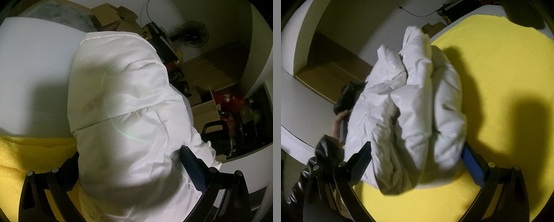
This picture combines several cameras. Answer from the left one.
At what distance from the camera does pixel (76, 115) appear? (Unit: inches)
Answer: 3.0in
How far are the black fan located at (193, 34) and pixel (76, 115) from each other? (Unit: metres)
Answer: 1.569m
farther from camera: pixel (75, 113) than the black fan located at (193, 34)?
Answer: no
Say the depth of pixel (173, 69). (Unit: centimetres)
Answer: 158.5cm
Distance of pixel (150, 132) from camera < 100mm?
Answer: yes
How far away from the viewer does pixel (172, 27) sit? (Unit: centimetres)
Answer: 118.2cm
